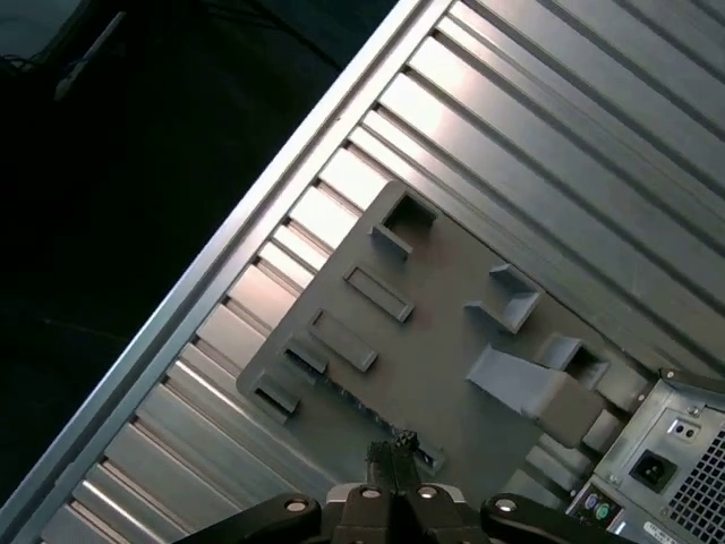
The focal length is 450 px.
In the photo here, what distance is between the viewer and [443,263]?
0.356 meters

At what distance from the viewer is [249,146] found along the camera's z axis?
118.2cm

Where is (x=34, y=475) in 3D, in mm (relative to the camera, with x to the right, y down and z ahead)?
(-255, 154, 347)

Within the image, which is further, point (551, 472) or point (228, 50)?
point (228, 50)

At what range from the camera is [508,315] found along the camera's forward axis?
0.340 meters

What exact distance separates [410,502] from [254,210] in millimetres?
291

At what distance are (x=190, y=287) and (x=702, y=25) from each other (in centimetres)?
47.1

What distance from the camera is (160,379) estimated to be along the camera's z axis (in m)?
0.357

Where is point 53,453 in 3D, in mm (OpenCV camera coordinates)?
(-241, 138, 349)

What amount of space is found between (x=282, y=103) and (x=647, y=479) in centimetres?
114.0

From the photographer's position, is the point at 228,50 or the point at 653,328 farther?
the point at 228,50

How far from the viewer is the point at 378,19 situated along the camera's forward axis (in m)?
1.206

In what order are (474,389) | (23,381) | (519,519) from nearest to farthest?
(519,519), (474,389), (23,381)

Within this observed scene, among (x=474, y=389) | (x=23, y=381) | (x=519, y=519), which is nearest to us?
(x=519, y=519)

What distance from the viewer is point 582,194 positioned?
1.201 feet

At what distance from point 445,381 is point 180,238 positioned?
0.994 m

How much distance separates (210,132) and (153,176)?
0.189m

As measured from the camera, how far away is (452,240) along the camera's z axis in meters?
0.357

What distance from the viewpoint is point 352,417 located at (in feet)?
1.146

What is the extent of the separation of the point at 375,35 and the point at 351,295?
215mm

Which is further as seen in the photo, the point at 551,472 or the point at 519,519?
the point at 551,472

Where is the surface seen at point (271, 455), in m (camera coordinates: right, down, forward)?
(-0.070, 0.139, 0.352)

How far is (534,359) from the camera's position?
1.157 ft
